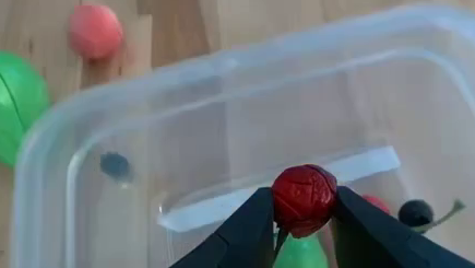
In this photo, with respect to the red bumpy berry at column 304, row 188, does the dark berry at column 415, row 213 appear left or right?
right

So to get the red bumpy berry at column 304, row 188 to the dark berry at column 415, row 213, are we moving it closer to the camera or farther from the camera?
farther

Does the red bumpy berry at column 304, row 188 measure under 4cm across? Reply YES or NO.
YES

